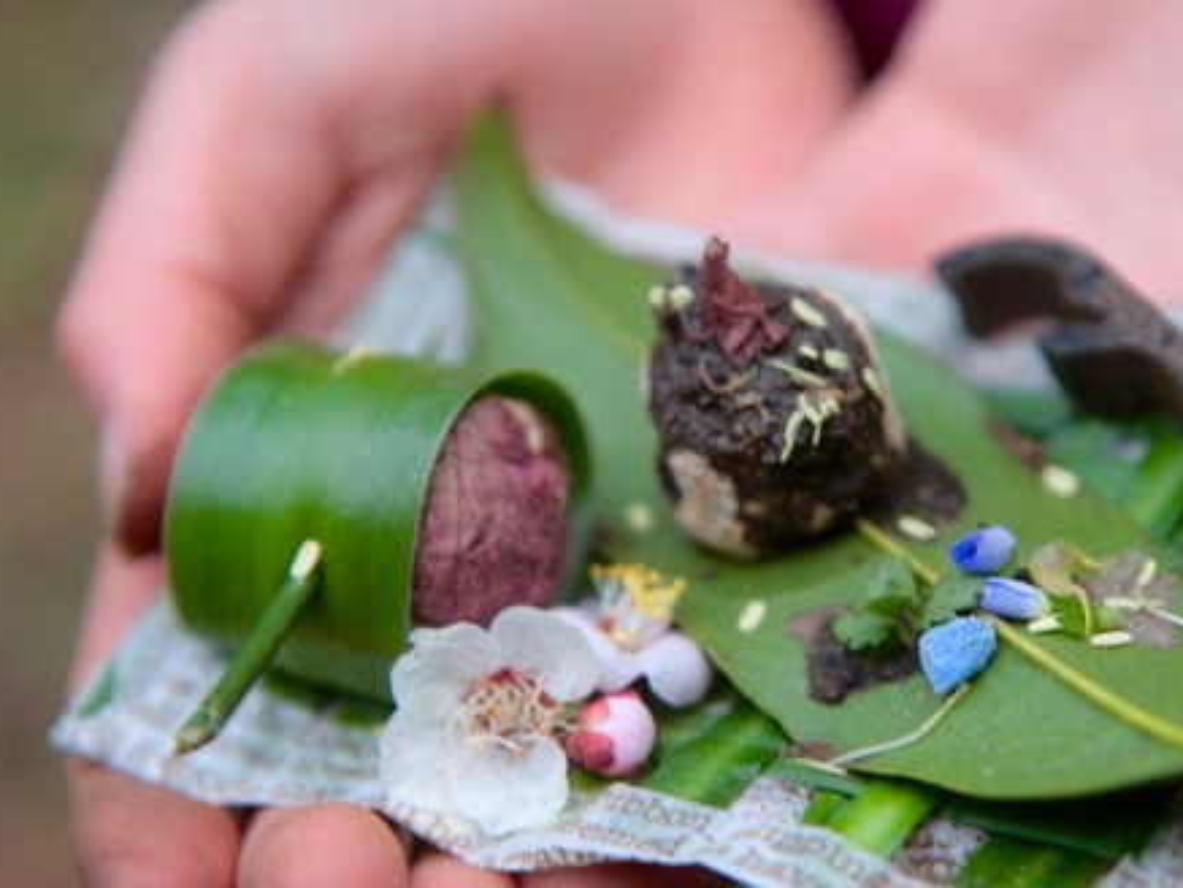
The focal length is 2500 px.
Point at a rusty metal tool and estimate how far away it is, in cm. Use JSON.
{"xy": [1176, 380], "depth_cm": 27.4}
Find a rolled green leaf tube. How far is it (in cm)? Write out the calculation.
Position in the image: (366, 504)
Edges: (166, 531), (583, 472)
Apparent size = sqrt((583 - 166)^2 + (531 - 472)^2) = 421 px
Real size: about 4.5 cm
Distance from the camera = focal length * real size / apparent size = 2500 * 4.5 / 421 = 26.7 cm
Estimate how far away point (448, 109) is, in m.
0.359
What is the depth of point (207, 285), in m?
0.329
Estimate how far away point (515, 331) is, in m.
0.316
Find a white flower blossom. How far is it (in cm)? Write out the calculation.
Position in the image: (485, 721)
Edges: (434, 810), (545, 613)
Apparent size = sqrt((545 - 434)^2 + (810 - 613)^2) = 226 px
Real size: about 2.3 cm
Distance from the camera = focal length * real size / apparent size = 2500 * 2.3 / 226 = 25.4 cm
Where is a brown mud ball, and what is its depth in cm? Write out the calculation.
Position in the image: (764, 410)
Edges: (705, 250), (818, 534)
Apparent size = sqrt((818 - 705)^2 + (534 - 250)^2) = 306 px
Real size: about 3.2 cm
Distance from the camera = focal length * real size / apparent size = 2500 * 3.2 / 306 = 26.1 cm
